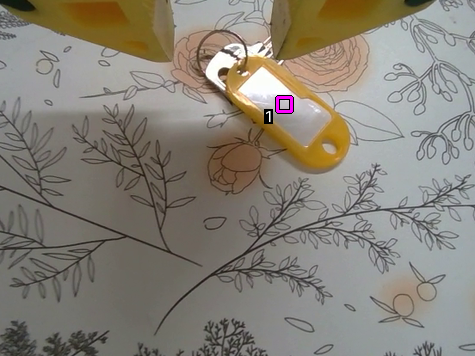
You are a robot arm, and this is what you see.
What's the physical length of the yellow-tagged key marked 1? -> 5.8 centimeters
